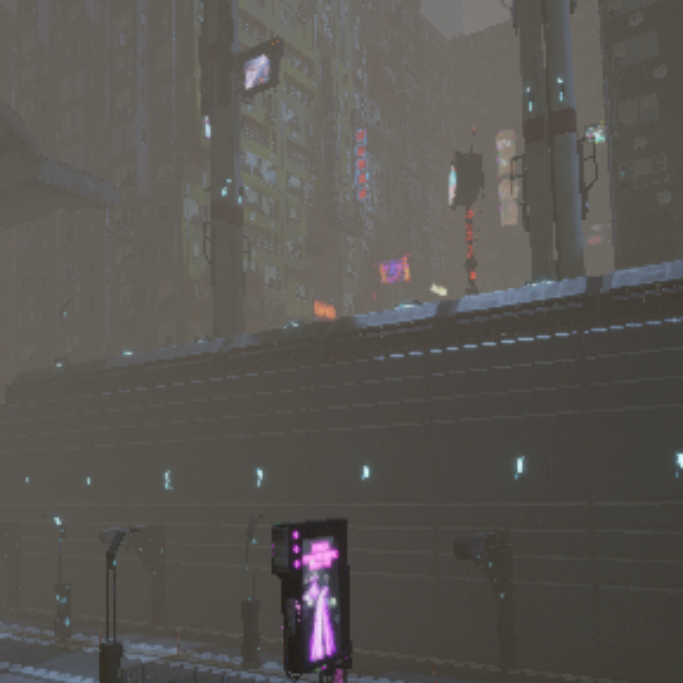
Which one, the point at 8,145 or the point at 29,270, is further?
the point at 29,270

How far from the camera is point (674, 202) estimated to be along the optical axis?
35.4 meters

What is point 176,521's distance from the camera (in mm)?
36675

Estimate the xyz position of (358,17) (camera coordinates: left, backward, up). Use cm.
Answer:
(-161, -8179, 3302)

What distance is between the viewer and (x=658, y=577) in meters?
24.3

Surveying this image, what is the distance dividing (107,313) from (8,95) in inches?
1275

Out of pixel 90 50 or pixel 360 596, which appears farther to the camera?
pixel 90 50

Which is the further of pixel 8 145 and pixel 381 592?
pixel 8 145

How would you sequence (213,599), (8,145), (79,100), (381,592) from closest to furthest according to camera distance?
(381,592) < (213,599) < (8,145) < (79,100)

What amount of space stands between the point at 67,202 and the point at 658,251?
37.7 m

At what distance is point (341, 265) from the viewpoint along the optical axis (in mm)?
72966

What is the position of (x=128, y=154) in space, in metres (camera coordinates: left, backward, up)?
(15.84, -57.33, 13.54)

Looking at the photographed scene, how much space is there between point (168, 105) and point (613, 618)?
4762 centimetres

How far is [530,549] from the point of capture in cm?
2675

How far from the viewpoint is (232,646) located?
31.0 metres

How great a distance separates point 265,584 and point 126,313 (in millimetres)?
28526

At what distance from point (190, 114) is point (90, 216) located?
37.7ft

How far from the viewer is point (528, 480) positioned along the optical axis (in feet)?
89.8

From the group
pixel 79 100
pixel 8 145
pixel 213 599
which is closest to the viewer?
pixel 213 599

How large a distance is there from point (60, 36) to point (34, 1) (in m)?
6.02

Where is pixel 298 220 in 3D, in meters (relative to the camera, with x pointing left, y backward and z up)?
(3.84, -68.14, 10.32)

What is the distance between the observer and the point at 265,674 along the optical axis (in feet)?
86.7

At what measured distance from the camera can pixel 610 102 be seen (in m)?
37.7
